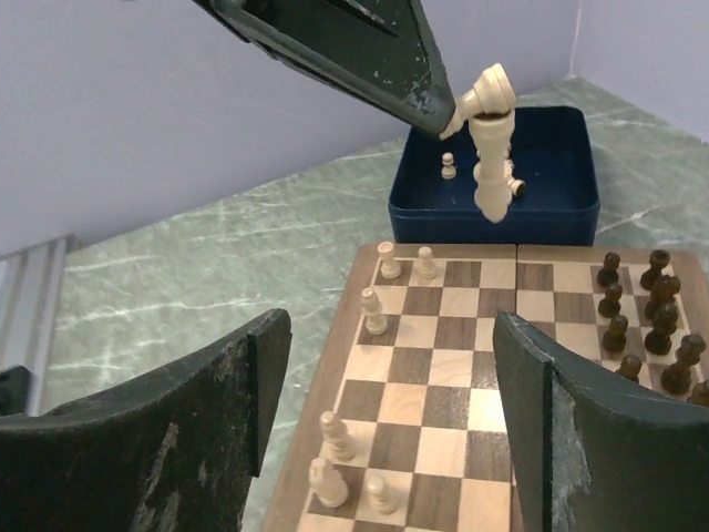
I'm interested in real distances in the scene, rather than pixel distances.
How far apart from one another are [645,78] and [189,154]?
0.56 meters

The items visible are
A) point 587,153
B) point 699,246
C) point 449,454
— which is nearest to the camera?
point 449,454

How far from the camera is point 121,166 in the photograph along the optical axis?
0.57 meters

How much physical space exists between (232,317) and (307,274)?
0.260 feet

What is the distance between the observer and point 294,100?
580 millimetres

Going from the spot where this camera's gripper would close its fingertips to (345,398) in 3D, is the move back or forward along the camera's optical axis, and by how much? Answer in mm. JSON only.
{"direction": "forward", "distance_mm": 190}

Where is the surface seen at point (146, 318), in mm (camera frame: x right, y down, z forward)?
(-195, 50, 479)

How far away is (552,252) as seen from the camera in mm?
392

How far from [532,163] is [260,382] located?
18.87 inches

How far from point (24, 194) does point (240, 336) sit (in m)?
0.56

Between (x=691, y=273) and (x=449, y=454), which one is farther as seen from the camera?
(x=691, y=273)

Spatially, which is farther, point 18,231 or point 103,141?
point 18,231

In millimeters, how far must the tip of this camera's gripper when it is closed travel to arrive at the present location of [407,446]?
184

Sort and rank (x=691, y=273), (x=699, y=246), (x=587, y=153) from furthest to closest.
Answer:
(x=587, y=153) > (x=699, y=246) > (x=691, y=273)

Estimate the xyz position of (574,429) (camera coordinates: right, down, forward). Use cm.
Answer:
(3.7, 2.8, 7.7)

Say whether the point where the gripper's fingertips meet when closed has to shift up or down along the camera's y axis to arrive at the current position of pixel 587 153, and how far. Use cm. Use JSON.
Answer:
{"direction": "up", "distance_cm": 12.7}

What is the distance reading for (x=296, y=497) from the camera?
298 millimetres

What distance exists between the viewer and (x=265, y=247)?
519mm

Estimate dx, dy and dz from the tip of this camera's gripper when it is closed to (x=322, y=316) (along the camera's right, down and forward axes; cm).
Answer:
(-3.8, 2.7, 28.3)

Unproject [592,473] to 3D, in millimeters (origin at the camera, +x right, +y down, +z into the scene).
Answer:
(36, 32, 69)

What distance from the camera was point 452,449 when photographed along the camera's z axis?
29.5cm

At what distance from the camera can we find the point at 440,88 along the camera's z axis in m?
0.17

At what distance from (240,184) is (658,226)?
47.2 centimetres

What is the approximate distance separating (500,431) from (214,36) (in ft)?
1.55

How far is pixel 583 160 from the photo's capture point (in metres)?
0.47

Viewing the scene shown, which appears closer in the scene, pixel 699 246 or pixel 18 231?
pixel 699 246

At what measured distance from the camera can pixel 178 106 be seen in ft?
1.80
